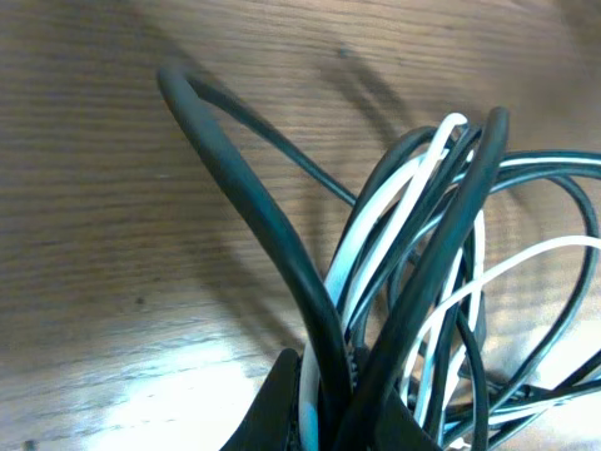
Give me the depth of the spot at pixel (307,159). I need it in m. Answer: 0.162 metres
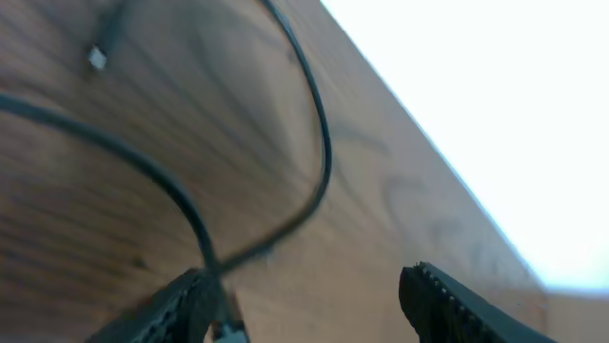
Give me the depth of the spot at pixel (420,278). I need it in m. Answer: 0.089 metres
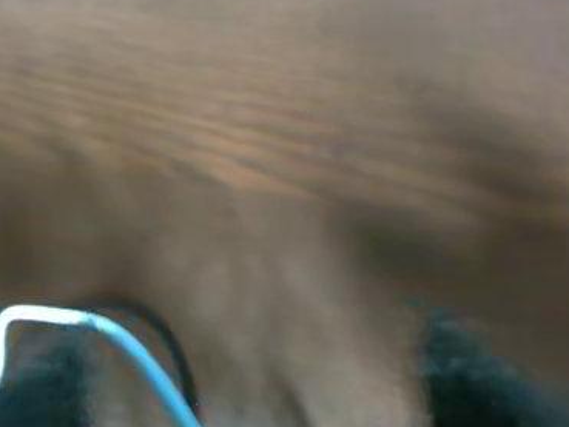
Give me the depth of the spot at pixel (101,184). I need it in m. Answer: 0.330 metres
